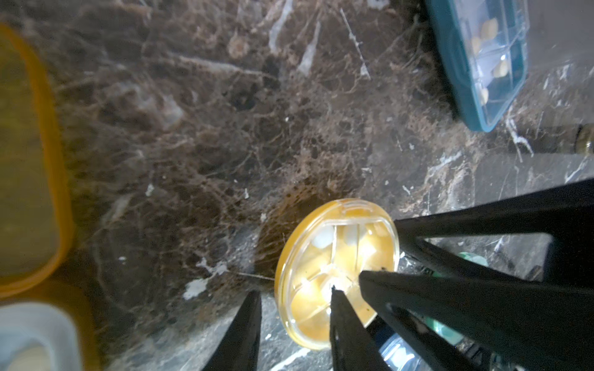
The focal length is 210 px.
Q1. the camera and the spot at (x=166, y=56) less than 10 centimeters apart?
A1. Yes.

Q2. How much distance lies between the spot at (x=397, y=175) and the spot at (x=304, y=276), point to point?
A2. About 8.6 centimeters.

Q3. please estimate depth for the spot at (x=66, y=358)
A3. About 6.4 centimeters.

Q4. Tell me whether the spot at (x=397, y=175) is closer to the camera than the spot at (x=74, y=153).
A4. No.

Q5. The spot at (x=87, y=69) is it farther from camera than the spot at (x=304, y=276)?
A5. No.

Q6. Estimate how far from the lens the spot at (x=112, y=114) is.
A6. About 7.0 centimeters.

